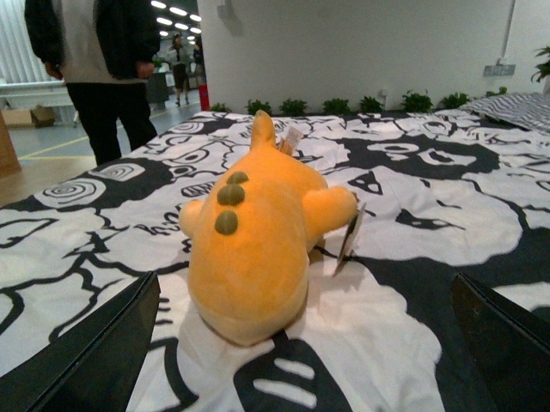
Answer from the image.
Input: In a camera coordinate system whose z axis points into the scene, would the paper tag located at (289, 143) sit at a higher z than the orange-yellow plush toy?
Output: Yes.
Input: Assuming they are the same real size, which would fill more of this camera's frame, the paper tag located at (289, 143) or the orange-yellow plush toy?
Output: The orange-yellow plush toy.
Input: Sweeping a ruler's edge top-to-bottom across the picture, which object does it meet first, the paper tag located at (289, 143) or the orange-yellow plush toy?
Output: The paper tag.
